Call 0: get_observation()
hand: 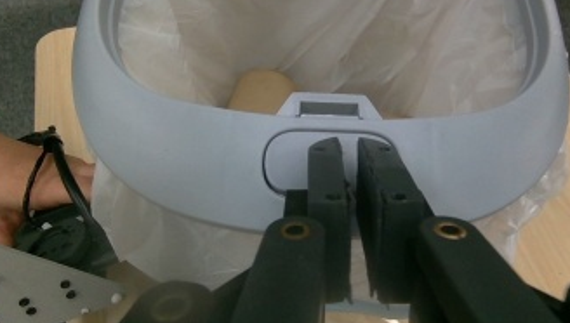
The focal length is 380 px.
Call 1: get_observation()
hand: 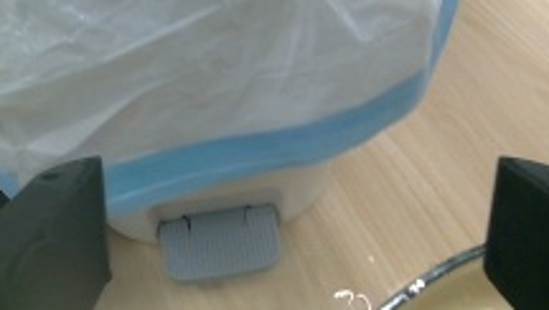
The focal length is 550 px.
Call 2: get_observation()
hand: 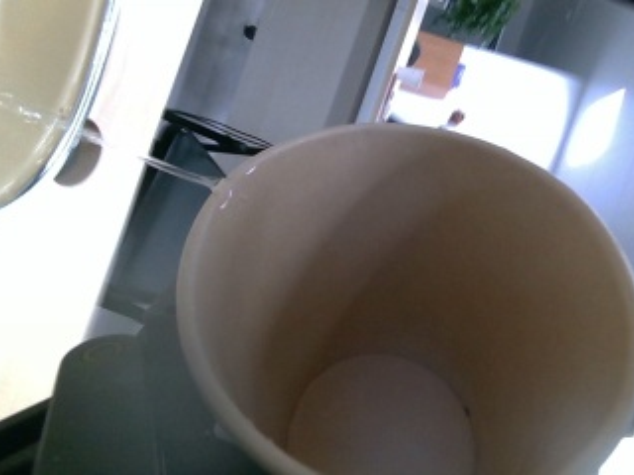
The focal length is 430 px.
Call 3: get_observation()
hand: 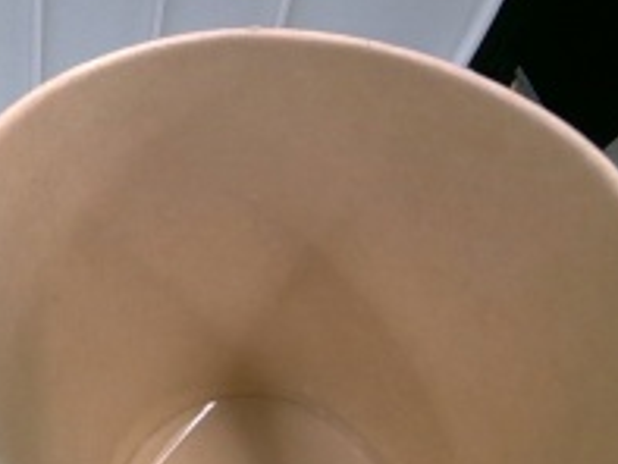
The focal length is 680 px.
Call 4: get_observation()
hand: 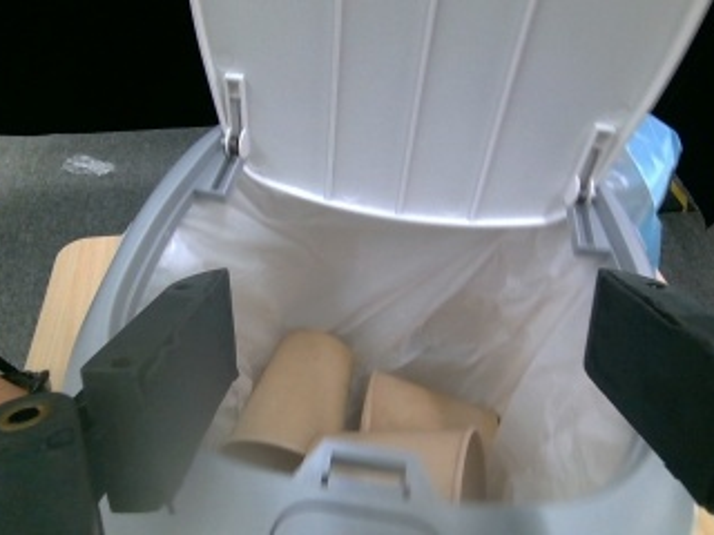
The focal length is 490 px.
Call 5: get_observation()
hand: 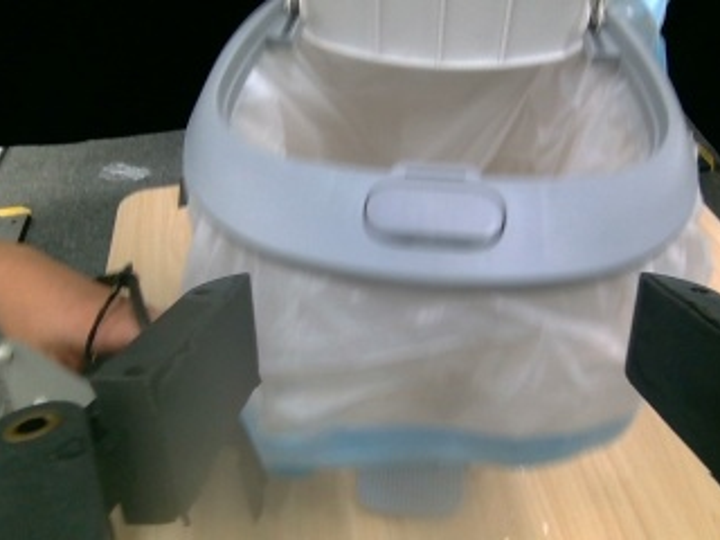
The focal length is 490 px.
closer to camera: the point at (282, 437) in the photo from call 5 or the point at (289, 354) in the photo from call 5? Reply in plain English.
Looks like the point at (289, 354) in the photo from call 5.
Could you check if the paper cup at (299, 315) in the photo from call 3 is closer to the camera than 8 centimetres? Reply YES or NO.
NO
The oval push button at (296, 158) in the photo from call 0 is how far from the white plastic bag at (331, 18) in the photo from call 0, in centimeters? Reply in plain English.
That's roughly 20.0 centimetres.
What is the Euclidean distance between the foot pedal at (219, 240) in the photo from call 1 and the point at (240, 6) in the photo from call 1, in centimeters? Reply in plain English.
It's about 18.9 centimetres.
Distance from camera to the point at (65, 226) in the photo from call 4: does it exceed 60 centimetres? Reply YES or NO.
YES
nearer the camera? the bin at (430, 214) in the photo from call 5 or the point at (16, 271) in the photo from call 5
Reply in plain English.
That's the bin at (430, 214) in the photo from call 5.
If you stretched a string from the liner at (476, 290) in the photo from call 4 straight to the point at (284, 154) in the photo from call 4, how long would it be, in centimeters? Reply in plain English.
approx 12.8 centimetres
